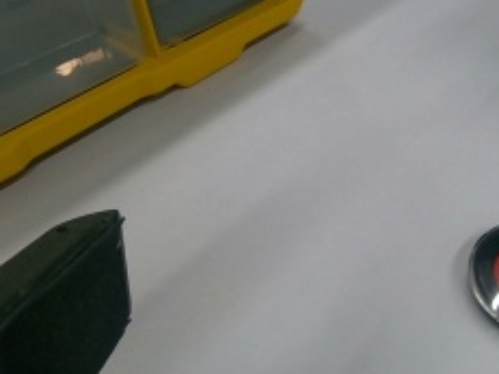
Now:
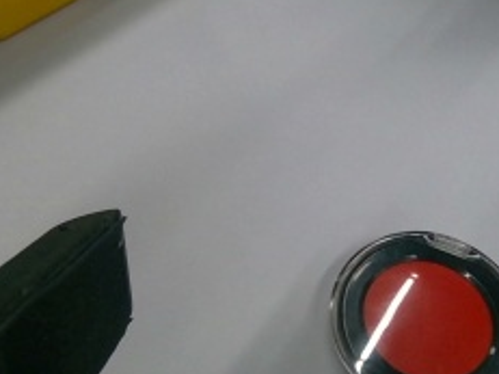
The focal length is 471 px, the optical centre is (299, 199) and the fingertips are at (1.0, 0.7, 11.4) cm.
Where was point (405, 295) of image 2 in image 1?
out of view
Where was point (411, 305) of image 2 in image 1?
out of view
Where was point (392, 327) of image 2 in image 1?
out of view
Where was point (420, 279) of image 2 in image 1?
out of view
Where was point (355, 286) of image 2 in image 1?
[485, 257]
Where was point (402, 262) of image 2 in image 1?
out of view
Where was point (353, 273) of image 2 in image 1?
[482, 249]
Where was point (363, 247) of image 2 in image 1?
[487, 232]
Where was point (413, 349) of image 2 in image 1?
out of view
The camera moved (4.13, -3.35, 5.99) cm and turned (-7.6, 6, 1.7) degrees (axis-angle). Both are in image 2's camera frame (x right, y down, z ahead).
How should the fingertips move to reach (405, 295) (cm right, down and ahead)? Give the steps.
Same point in image 1: out of view, so can't triangulate
Depth ≈ 15.1 cm
Right of the camera = (x − centre x) × depth / focal length = (405 − 299) × 15.1 / 471 = 3.4 cm
Down from the camera = (y − centre y) × depth / focal length = (295 − 199) × 15.1 / 471 = 3.1 cm
From the fingertips = (right, down, depth) − fingertips = (3.4, 3.1, 15.1) − (1.0, 0.7, 11.4) = (2.4, 2.4, 3.7) cm
Between the fingers? no
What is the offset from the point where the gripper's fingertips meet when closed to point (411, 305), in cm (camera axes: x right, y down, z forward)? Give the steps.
Same point in image 1: out of view, so can't triangulate
Depth ≈ 14.8 cm
Right of the camera = (x − centre x) × depth / focal length = (411 − 299) × 14.8 / 471 = 3.5 cm
Down from the camera = (y − centre y) × depth / focal length = (305 − 199) × 14.8 / 471 = 3.3 cm
From the fingertips = (right, down, depth) − fingertips = (3.5, 3.3, 14.8) − (1.0, 0.7, 11.4) = (2.5, 2.6, 3.4) cm
Between the fingers? no
